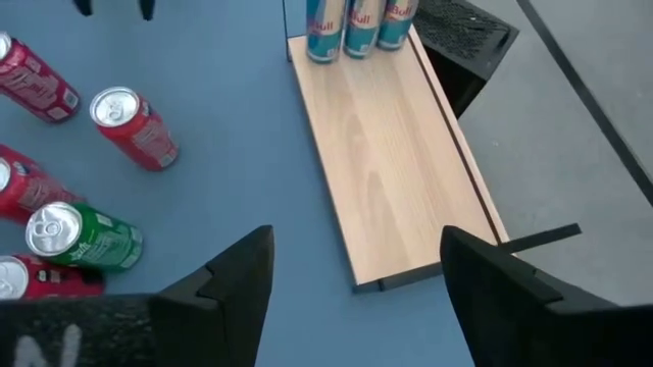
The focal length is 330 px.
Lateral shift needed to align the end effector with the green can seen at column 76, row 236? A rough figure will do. From here, 26 centimeters to the left.
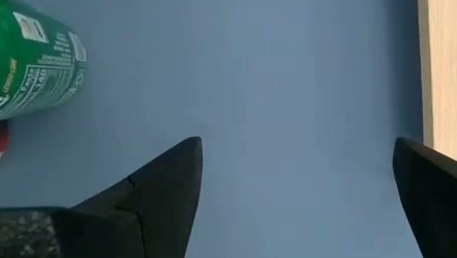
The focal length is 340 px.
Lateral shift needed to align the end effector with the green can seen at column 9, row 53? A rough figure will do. From here, 11 centimeters to the left.
